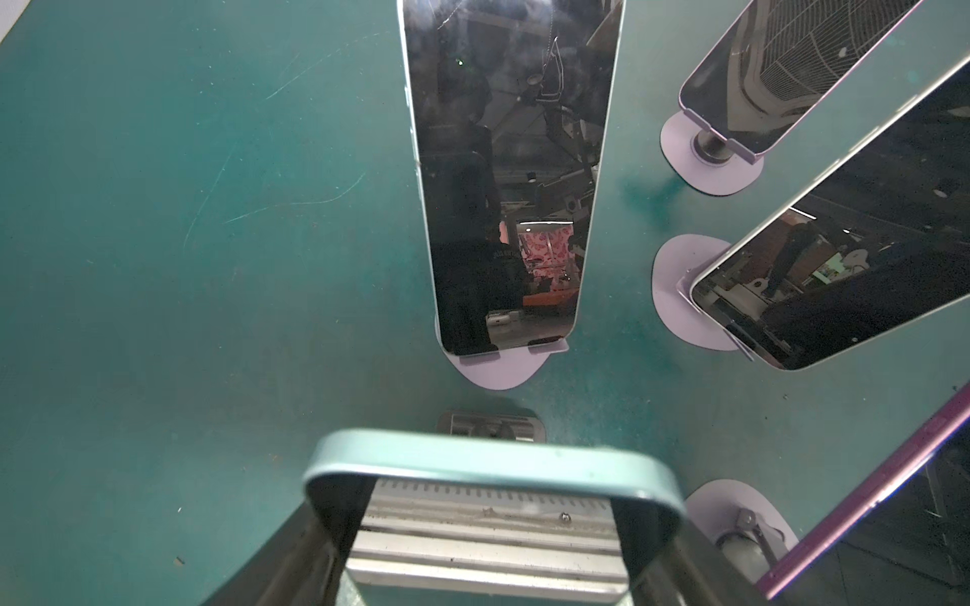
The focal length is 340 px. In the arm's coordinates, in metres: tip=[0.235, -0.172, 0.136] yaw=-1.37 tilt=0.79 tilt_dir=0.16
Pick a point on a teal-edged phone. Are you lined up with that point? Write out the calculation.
Teal-edged phone: pixel (493, 455)
Going straight down, the gripper lands at: (466, 445)
Error right in the picture ≈ 0.001 m
Error up in the picture ≈ 0.012 m, ignoring height (the point only appears below the landing spot because of the viewpoint)
Picture right, in the arm's axes = (cos(yaw), sin(yaw)) = (cos(-1.37), sin(-1.37)) = (0.199, -0.980)
Picture up, in the arm's axes = (-sin(yaw), cos(yaw)) = (0.980, 0.199)
Move = error right × picture right + error up × picture up = 0.001 × (0.199, -0.980) + 0.012 × (0.980, 0.199) = (0.012, 0.001) m
Target = tip + move = (0.235, -0.172) + (0.012, 0.001) = (0.247, -0.171) m
Length of the move = √(0.012² + 0.001²) = 0.012 m
Lined up (within 0.02 m)? 0.012 < 0.02, so yes
